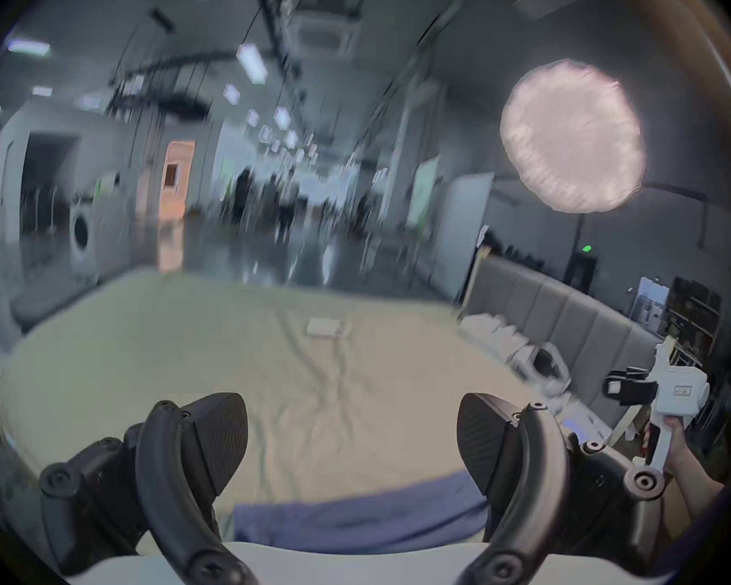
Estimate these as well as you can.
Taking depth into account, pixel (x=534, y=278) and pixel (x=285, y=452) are 117cm apart.
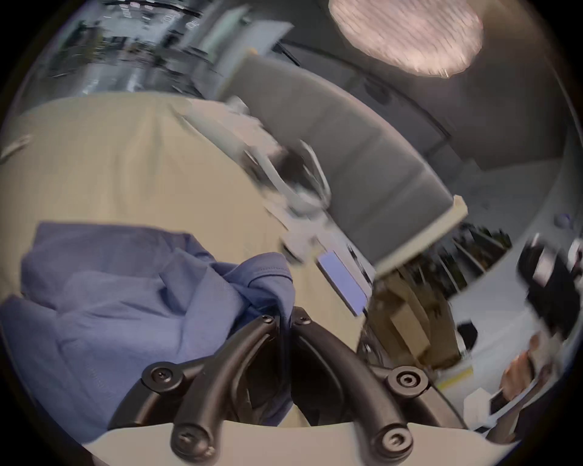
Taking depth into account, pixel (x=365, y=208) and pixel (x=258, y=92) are 57cm apart.
